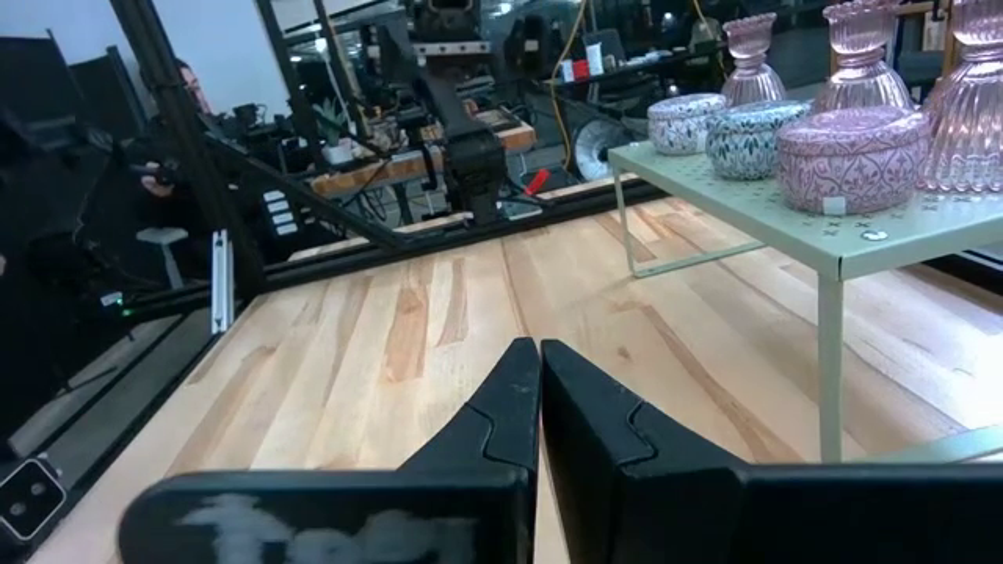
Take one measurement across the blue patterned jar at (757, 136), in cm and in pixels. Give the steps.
True size ≈ 4.9 cm
Edge pixels: (757, 102), (757, 179)
Size in pixels = 179 - 102 = 77 px
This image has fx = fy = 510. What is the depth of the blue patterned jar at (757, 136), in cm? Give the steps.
Distance from the camera = focal length · true size / size in pixels = 510 · 4.9 / 77 = 32.5 cm
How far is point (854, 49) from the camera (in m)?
0.299
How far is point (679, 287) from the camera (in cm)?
49.7
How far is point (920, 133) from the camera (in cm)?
22.5
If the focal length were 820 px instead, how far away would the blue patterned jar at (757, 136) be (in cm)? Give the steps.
Distance from the camera = focal length · true size / size in pixels = 820 · 4.9 / 77 = 52.2 cm
